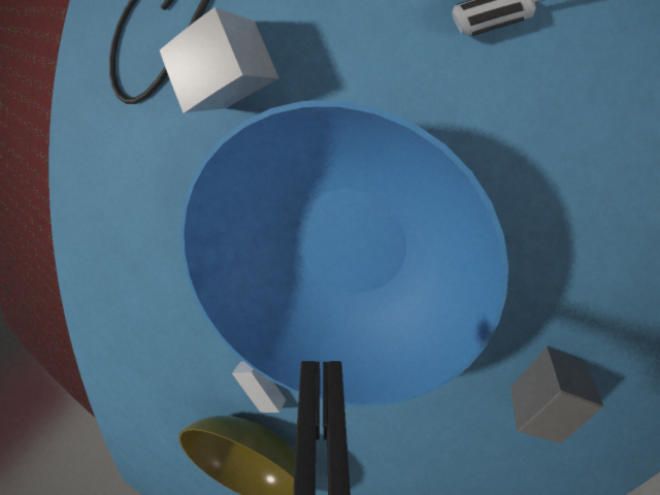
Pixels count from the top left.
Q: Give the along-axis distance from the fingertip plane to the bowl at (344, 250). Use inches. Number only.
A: 4.8
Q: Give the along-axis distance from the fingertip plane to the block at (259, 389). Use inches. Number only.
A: 5.1
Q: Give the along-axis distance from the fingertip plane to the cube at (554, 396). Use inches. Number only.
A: 1.0
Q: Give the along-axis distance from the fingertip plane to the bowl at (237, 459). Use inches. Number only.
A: 5.8
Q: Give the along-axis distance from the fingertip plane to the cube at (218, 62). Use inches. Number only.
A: 4.1
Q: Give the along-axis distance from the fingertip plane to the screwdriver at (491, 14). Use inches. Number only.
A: 3.3
